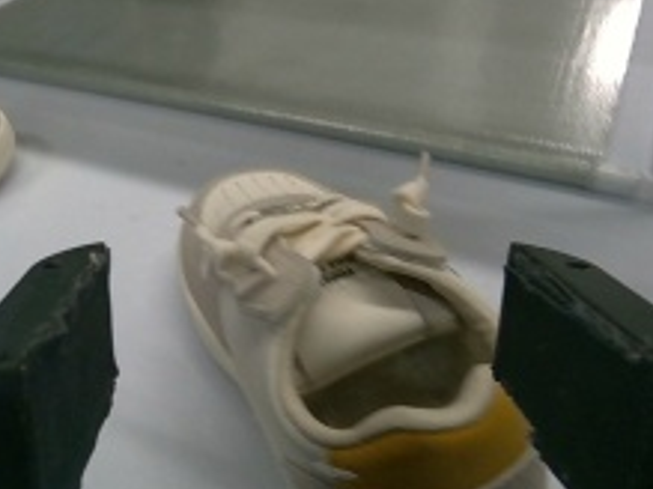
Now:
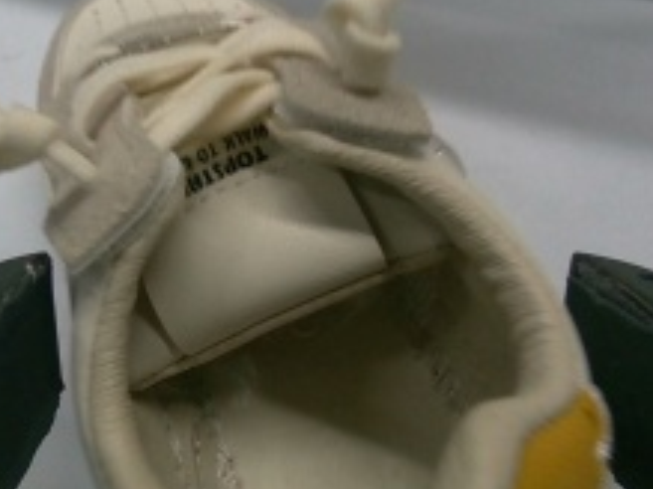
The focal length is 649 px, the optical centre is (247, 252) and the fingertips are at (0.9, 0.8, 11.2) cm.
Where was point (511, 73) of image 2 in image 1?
[489, 238]
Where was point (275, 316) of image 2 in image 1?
[363, 359]
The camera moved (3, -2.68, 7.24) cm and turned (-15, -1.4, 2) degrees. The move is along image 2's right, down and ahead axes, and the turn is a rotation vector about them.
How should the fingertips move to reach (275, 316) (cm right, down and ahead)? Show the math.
Same point in image 1: (363, 359)
Lens distortion: small
Corrected for the turn = (363, 359) rotated by (15, 1.4, -2) degrees = (379, 184)
Parallax in y = 184 - 316 = -132 px
Pixels from centre = 184 - 252 = -68 px
Depth = (focal length * move down - pixels from centre * move ahead) / parallax = (649 * (-2.68) - (-68) * 7.24) / (-132) = (-1739.32 - (-492.32)) / (-132) = -1247 / (-132) = 9.4 cm
Right of the camera = (x - centre x) * depth / focal length = (275 - 247) * 9.4 / 649 = 0.4 cm
Down from the camera = (y - centre y) * depth / focal length = (316 - 252) * 9.4 / 649 = 0.9 cm
From the fingertips = (right, down, depth) - fingertips = (0.4, 0.9, 9.4) - (0.9, 0.8, 11.2) = (-0.5, 0.1, -1.8) cm
Is that point where the fingertips would close? yes
